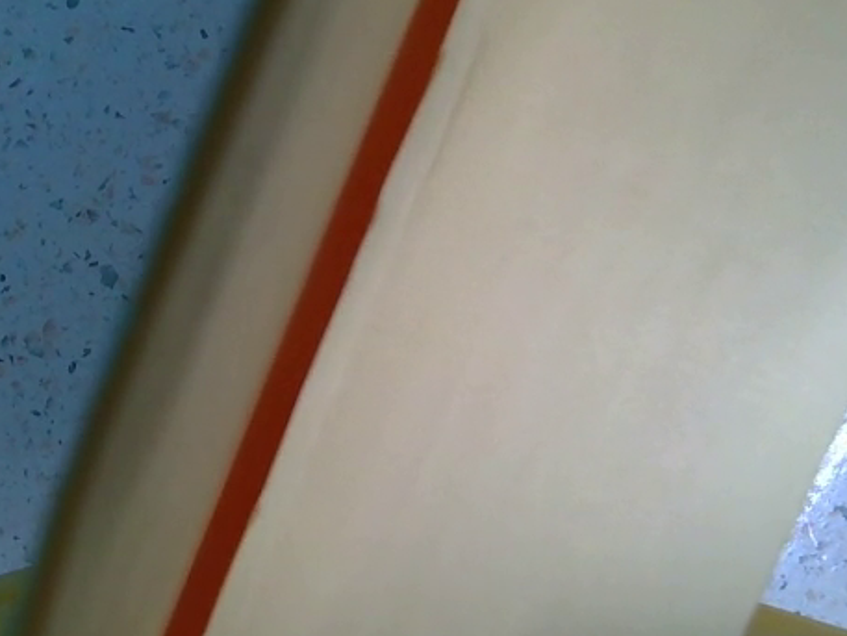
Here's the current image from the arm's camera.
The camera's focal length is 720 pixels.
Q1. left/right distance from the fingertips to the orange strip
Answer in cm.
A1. right: 0.5

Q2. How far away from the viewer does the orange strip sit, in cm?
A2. 4.9

